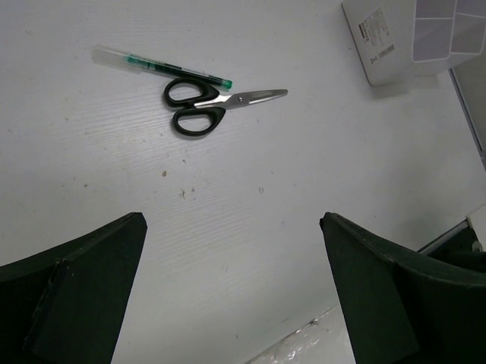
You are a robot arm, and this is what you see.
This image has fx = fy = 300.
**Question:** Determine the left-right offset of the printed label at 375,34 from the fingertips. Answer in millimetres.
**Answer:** right 193 mm

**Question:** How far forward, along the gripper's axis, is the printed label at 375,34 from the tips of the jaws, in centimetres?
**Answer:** about 34.8 cm

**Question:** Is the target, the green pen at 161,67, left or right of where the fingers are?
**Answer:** left

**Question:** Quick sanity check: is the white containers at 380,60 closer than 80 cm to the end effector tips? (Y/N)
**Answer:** Y

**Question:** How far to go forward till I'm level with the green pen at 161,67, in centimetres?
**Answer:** about 20.8 cm

